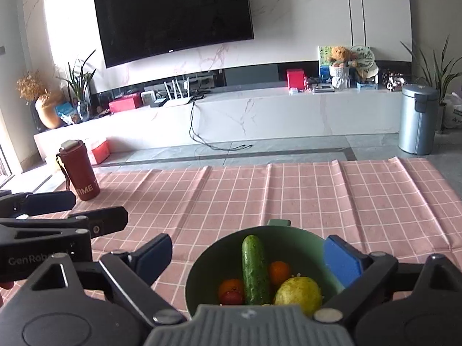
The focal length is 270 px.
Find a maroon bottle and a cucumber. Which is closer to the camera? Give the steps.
Maroon bottle: at (77, 169), depth ≈ 61.9 cm
Cucumber: at (256, 278), depth ≈ 32.3 cm
Compare the depths: 32.3 < 61.9
Answer: cucumber
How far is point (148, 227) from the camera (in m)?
0.536
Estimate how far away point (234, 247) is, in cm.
37.3
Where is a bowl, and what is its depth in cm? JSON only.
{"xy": [292, 245], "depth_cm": 37.3}
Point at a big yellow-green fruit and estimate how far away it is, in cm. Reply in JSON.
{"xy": [303, 291], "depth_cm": 29.7}
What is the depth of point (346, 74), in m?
1.708
